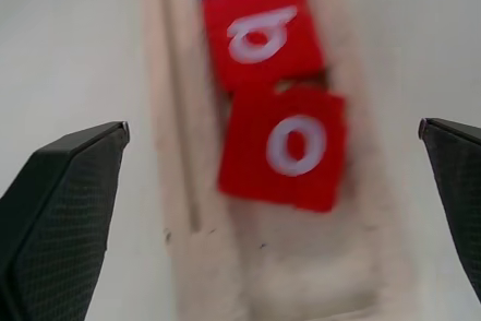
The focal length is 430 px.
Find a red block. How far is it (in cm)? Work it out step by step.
Position in the image: (260, 28)
Edge pixels: (209, 43), (312, 23)
Size in pixels = √((312 − 209)² + (43 − 23)²) = 105 px
True size ≈ 3.1 cm
Depth = focal length × true size ÷ size in pixels = 430 × 3.1 ÷ 105 = 12.7 cm
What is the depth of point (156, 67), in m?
0.135
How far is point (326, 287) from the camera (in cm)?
11.2
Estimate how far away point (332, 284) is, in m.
0.112
